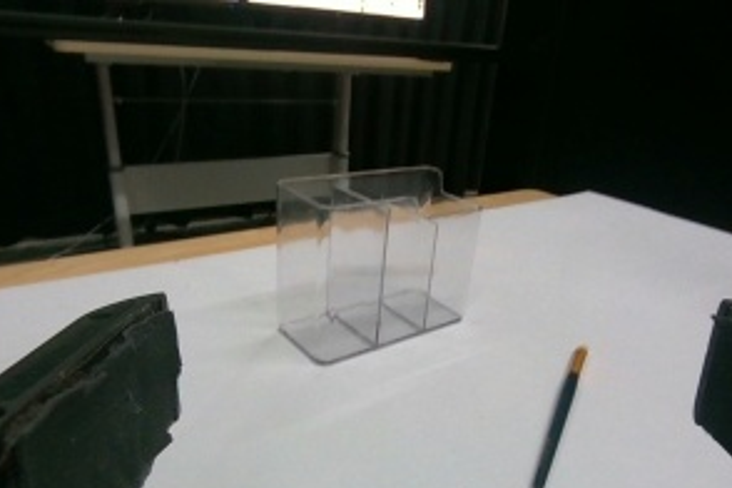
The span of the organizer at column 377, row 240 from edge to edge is 5.2 inches.
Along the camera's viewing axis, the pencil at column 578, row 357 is 14.2 inches out.
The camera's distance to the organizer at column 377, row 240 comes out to 12.7 inches.
